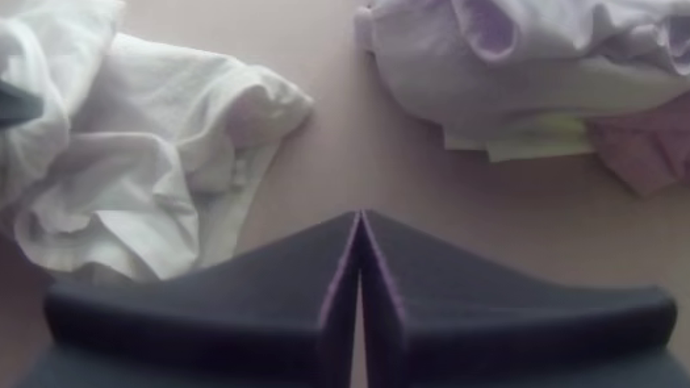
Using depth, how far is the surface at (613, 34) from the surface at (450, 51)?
~0.091 meters
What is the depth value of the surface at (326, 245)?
~0.080 meters
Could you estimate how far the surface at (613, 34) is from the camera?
~0.196 meters
